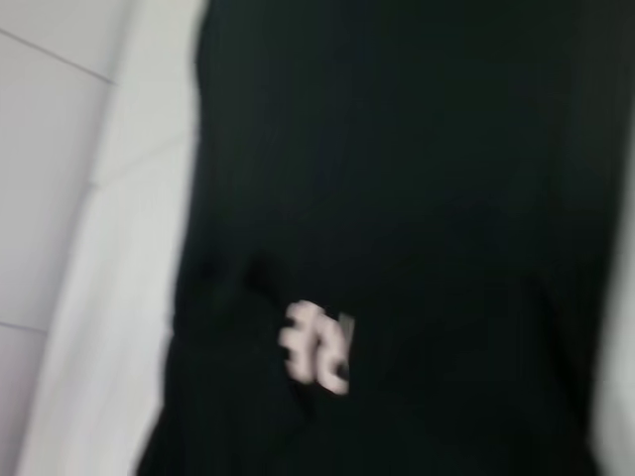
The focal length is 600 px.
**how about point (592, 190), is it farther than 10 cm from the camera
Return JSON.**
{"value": true}

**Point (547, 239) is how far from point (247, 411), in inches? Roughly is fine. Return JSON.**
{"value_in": 9}

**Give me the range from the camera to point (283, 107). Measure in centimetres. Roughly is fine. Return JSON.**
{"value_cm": 51}

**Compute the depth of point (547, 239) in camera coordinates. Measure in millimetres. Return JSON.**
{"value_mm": 286}

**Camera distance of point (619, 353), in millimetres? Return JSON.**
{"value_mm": 252}

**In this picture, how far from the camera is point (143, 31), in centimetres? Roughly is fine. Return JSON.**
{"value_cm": 88}

